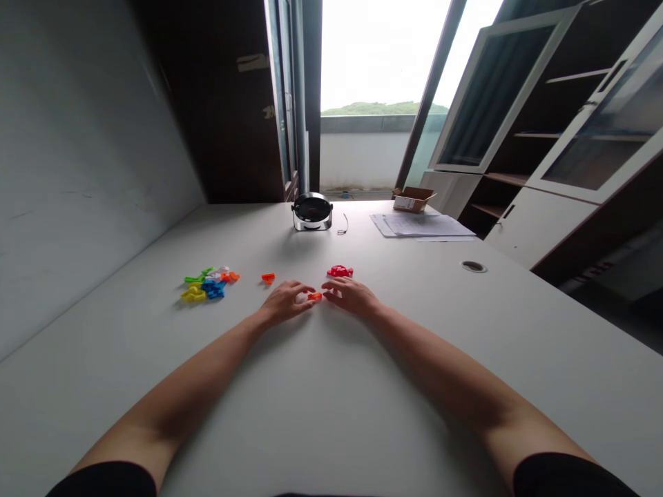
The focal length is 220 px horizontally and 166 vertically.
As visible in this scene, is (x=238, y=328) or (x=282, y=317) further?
(x=282, y=317)

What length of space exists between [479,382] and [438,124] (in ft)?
7.445

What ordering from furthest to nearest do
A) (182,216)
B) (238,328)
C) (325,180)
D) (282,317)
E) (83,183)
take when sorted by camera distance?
1. (325,180)
2. (182,216)
3. (83,183)
4. (282,317)
5. (238,328)

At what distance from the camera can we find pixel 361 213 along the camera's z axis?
3.334 feet

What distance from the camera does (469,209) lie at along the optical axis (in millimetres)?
2078

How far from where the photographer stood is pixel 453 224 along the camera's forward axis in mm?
948

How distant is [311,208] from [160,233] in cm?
61.2

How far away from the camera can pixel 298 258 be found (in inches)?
27.38

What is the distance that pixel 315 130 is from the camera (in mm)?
1739

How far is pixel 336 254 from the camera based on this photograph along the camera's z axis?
72.7 cm

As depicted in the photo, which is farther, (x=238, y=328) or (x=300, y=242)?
(x=300, y=242)

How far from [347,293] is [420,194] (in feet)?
2.716

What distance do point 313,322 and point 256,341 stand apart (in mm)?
122

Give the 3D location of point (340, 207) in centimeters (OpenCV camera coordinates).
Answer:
(4.2, -27.8, 110.2)

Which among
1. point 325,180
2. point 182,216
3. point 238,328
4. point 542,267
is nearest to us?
point 238,328

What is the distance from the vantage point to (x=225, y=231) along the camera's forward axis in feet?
2.705

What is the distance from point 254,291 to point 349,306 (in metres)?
0.248

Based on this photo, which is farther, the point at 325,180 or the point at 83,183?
the point at 325,180

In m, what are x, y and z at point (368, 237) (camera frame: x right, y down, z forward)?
(0.134, -0.053, 0.814)

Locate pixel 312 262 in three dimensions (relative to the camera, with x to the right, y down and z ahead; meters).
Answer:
(-0.061, 0.057, 0.681)

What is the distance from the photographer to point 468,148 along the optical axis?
73.94 inches

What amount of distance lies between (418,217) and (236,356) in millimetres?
937

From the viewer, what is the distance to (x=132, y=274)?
57.5cm
